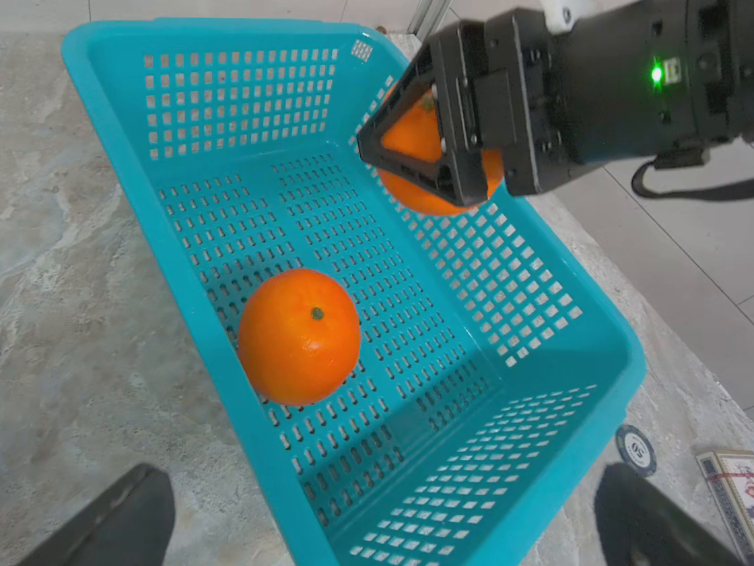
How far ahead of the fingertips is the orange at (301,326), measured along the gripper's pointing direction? roughly 14.2 cm
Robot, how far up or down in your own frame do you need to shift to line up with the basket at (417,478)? 17.8 cm down
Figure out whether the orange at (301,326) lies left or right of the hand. left
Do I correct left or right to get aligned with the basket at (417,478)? right
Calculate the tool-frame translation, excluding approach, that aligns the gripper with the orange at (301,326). 4.6 cm left; 7.8 cm down
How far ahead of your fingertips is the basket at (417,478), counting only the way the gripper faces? roughly 12.6 cm
